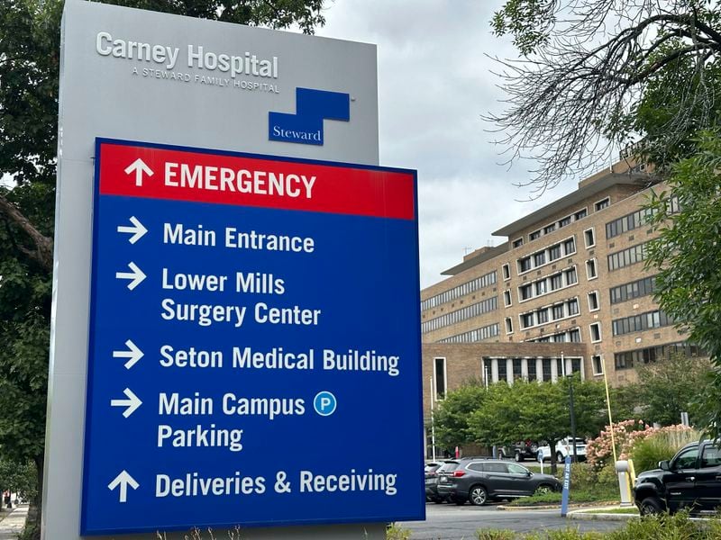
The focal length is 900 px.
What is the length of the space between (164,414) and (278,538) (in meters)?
1.35

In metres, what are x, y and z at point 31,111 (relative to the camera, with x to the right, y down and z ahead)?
(-5.40, -2.61, 14.80)

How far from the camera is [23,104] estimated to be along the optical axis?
14773 mm

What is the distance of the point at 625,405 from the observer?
62625 mm

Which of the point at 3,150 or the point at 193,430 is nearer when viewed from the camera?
the point at 193,430

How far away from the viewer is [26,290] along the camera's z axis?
13.4 m

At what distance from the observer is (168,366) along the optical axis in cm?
632

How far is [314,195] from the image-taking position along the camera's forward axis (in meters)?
7.03

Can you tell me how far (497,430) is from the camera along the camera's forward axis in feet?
199

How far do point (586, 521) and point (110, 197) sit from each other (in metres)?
18.3

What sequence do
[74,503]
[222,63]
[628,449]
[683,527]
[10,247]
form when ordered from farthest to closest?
[628,449], [10,247], [683,527], [222,63], [74,503]

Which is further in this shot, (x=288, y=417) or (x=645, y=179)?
(x=645, y=179)

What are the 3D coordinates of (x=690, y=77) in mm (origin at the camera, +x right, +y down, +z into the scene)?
(4349, -2533, 11875)

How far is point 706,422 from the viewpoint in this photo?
9180 mm

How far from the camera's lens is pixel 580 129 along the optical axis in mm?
12375

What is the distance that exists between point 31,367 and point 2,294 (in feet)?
4.99

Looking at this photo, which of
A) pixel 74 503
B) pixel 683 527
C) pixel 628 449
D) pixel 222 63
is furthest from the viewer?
pixel 628 449

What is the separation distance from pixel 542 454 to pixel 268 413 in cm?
5243

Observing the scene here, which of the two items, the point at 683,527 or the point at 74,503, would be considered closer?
the point at 74,503

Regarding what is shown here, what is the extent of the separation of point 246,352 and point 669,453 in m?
22.4

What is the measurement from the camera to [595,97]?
1223 cm

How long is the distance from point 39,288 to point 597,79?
27.1 ft

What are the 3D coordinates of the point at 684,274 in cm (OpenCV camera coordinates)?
(338, 5, 941)
